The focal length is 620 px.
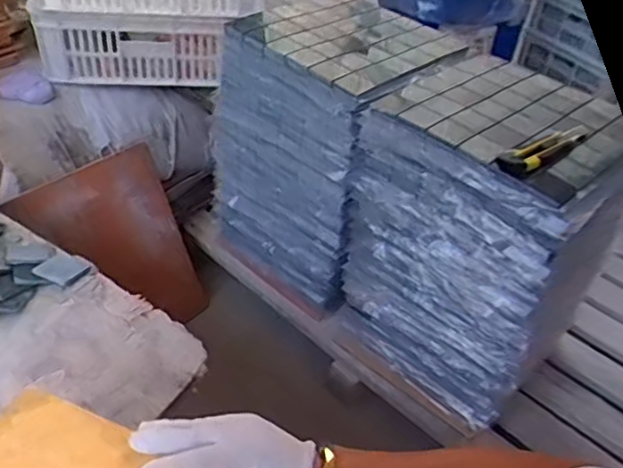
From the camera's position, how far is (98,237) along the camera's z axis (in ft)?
3.966

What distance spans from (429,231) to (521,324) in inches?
7.70

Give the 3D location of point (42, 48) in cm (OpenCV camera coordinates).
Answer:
(-52.5, -36.1, 121.6)

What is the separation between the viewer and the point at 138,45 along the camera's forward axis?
1285 millimetres

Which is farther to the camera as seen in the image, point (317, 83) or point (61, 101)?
point (61, 101)

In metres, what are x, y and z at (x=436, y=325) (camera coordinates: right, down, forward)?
(0.211, 0.155, 1.056)

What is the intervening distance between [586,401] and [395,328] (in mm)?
378

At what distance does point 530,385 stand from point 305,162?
1.966ft

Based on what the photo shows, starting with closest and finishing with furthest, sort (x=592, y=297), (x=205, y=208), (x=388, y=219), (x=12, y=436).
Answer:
(x=12, y=436), (x=388, y=219), (x=592, y=297), (x=205, y=208)

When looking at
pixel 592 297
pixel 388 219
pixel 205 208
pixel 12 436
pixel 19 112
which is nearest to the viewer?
pixel 12 436

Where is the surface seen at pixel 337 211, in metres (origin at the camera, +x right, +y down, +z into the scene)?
(0.049, -0.043, 1.169)

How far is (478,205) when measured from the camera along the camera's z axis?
0.873 meters

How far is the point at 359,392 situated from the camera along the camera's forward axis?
120.9cm

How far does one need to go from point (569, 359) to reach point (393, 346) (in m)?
0.350

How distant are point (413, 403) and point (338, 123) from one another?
533 mm

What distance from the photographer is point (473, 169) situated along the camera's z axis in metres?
0.874

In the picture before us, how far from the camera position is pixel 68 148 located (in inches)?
47.69

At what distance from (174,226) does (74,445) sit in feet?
3.140

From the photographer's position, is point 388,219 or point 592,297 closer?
point 388,219

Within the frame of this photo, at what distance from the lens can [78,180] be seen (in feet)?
3.762

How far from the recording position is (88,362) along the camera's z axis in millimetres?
675

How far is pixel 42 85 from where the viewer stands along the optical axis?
123.2 cm
